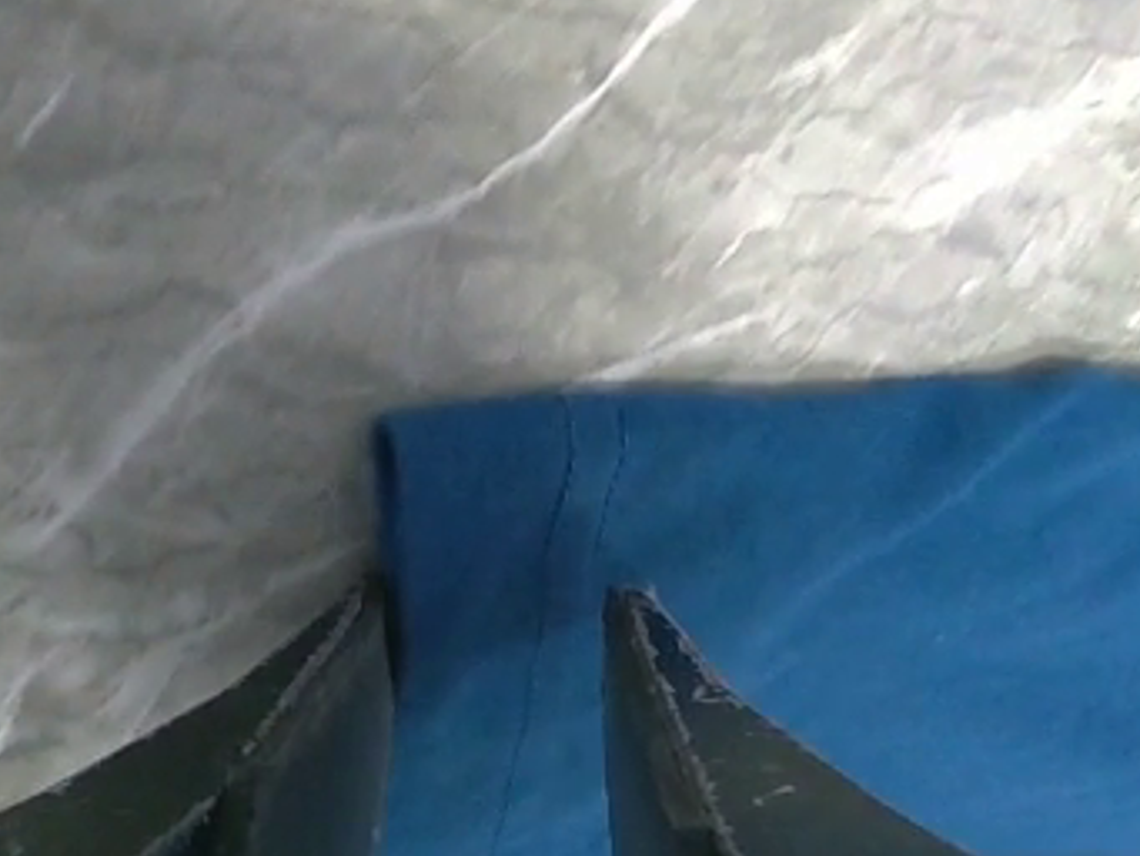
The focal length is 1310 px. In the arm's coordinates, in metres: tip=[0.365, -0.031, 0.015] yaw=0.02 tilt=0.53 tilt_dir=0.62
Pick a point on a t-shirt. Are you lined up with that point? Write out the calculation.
T-shirt: at (1084, 550)
Spot straight below the gripper: (473, 584)
Error right in the image ≈ 0.101 m
Error up in the image ≈ -0.027 m (measured in the arm's xy plane; from this camera angle, the point appears above the landing spot)
Image right, in the arm's axes = (cos(yaw), sin(yaw)) = (cos(0.02), sin(0.02)) = (1.000, 0.020)
Image up, in the arm's axes = (-sin(yaw), cos(yaw)) = (-0.020, 1.000)
Move = error right · image right + error up · image up = 0.101 · (1.000, 0.020) + (-0.027) · (-0.020, 1.000) = (0.102, -0.025) m
Goal = tip + move = (0.365, -0.031) + (0.102, -0.025) = (0.467, -0.056) m
Distance to move = √(0.102² + (-0.025)²) = 0.105 m
Lined up (within 0.02 m)? 0.105 ≥ 0.02, so no
